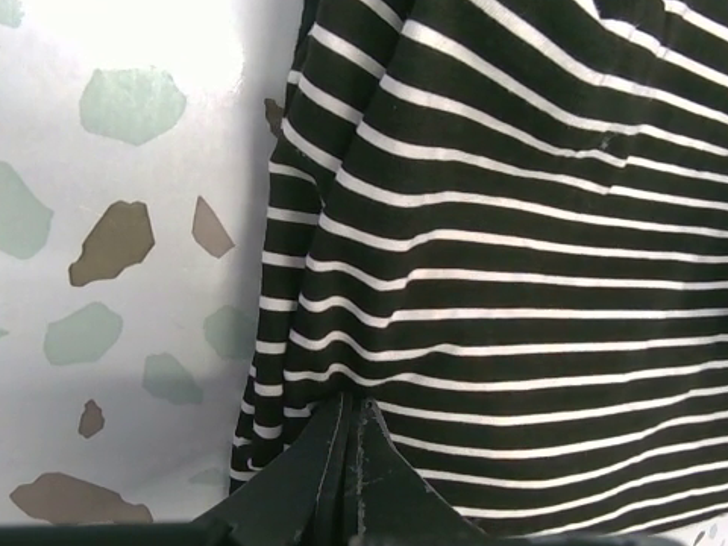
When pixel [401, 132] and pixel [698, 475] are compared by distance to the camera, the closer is pixel [401, 132].
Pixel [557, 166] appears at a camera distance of 5.9 inches.
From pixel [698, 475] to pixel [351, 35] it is 7.7 inches.
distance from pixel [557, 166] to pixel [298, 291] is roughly 2.9 inches
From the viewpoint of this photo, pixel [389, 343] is 5.4 inches away.
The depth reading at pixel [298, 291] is 5.2 inches.
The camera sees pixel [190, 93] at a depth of 4.8 inches.
